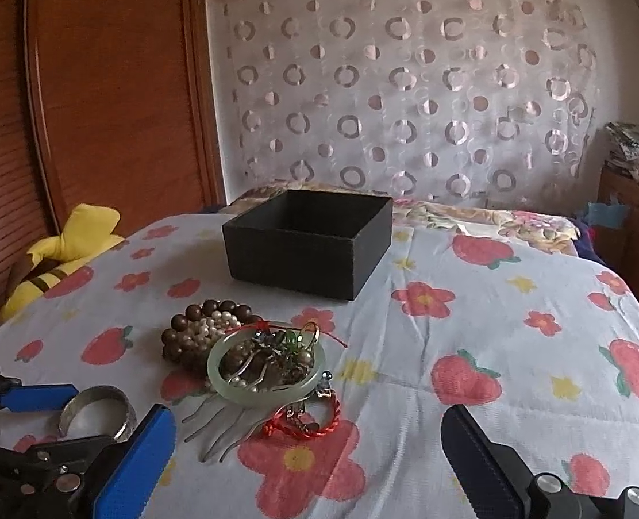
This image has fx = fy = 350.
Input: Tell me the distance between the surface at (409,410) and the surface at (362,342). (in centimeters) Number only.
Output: 6.9
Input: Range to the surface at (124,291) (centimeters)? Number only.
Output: 33.9
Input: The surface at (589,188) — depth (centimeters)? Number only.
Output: 166.9
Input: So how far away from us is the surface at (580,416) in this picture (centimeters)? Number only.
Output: 16.5
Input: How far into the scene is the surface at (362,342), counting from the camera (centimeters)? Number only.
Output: 24.8
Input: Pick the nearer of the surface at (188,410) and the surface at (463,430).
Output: surface at (463,430)
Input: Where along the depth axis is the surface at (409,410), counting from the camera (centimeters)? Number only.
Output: 18.9
